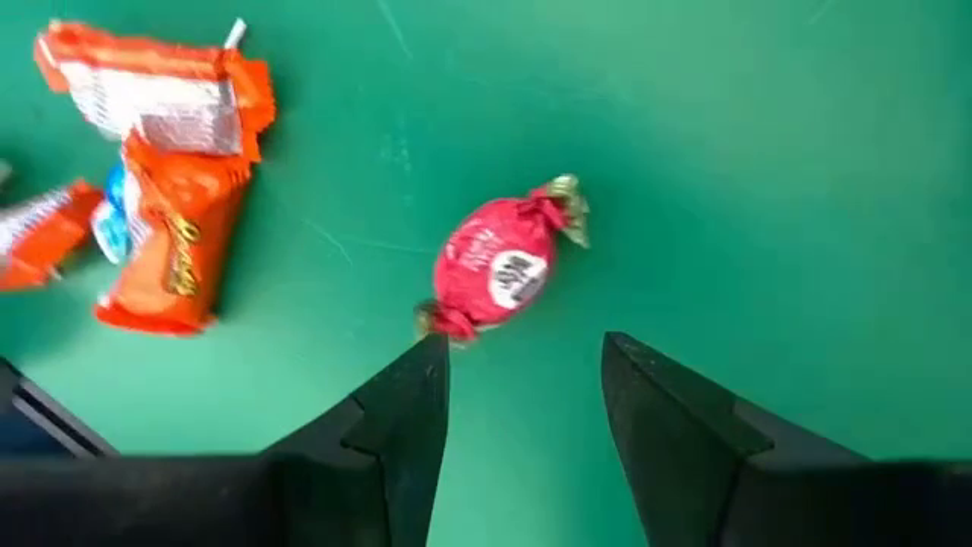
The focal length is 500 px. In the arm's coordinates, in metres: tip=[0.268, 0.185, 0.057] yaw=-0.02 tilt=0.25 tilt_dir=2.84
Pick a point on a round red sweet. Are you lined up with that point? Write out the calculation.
Round red sweet: pixel (501, 262)
Where the gripper would land: (557, 281)
Error right in the image ≈ -0.014 m
Error up in the image ≈ 0.011 m
Image right, in the arm's axes = (cos(yaw), sin(yaw)) = (cos(-0.02), sin(-0.02)) = (1.000, -0.020)
Image up, in the arm's axes = (-sin(yaw), cos(yaw)) = (0.020, 1.000)
Move = error right × image right + error up × image up = -0.014 × (1.000, -0.020) + 0.011 × (0.020, 1.000) = (-0.014, 0.011) m
Goal = tip + move = (0.268, 0.185) + (-0.014, 0.011) = (0.254, 0.196) m
Distance to move = √((-0.014)² + 0.011²) = 0.018 m
Lined up (within 0.02 m)? 0.018 < 0.02, so yes
